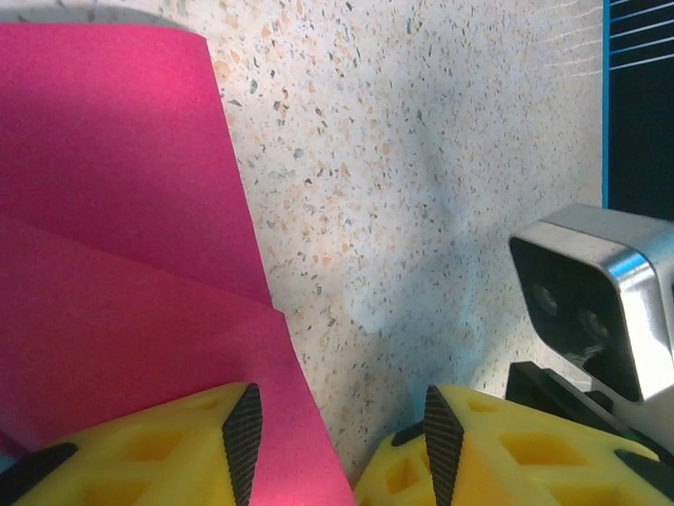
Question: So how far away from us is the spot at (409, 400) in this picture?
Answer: 16.0 centimeters

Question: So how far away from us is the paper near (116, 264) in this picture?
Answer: 7.2 centimeters

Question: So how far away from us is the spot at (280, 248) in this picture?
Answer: 10.9 centimeters

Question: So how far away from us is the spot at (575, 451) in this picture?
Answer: 6.2 centimeters

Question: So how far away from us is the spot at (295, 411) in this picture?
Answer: 10.9 centimeters

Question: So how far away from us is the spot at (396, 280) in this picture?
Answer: 15.0 centimeters

